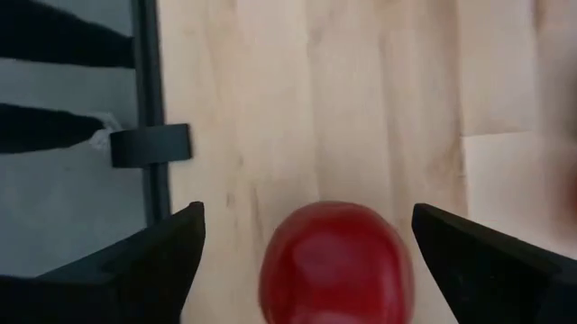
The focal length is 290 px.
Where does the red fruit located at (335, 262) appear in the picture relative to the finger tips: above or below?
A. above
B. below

B

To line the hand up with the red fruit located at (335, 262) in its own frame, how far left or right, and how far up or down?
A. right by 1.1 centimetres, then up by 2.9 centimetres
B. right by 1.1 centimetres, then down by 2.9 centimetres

B

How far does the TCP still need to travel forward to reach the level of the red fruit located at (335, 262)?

0.8 centimetres

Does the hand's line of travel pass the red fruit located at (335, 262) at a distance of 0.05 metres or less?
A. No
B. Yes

B

